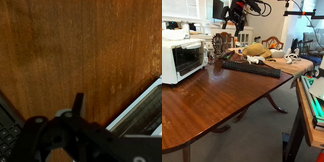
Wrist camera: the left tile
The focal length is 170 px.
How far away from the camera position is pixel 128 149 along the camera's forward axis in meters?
0.073

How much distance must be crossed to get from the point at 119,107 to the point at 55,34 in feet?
0.894

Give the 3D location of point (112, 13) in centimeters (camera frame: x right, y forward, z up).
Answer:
(7.9, 40.5, 16.7)

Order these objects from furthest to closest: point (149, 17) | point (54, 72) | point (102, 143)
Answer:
point (149, 17)
point (54, 72)
point (102, 143)

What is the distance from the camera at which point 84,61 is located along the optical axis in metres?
0.415

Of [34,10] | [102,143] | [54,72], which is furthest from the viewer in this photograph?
[54,72]

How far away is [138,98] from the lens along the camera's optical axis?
465mm

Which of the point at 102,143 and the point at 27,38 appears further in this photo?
the point at 27,38

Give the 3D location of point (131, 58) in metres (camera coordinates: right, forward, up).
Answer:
(0.144, 0.457, 0.063)

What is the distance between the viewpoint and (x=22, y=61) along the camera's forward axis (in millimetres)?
370

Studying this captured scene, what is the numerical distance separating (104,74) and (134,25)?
0.506 ft

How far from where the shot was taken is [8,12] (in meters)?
0.339

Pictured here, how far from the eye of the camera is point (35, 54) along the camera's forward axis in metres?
0.375

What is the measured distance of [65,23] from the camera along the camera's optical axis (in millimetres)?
377

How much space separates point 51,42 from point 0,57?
0.107 meters

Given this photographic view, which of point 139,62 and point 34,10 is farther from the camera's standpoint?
point 139,62

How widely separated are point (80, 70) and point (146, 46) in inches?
8.31

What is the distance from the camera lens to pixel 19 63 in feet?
1.211

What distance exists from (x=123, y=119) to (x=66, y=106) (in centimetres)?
16.2

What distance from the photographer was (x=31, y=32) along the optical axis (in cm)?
36.1

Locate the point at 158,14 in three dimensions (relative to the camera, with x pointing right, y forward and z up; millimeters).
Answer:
(218, 448, 189)

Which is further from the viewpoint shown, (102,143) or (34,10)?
(34,10)

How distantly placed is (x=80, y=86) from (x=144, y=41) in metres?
0.223
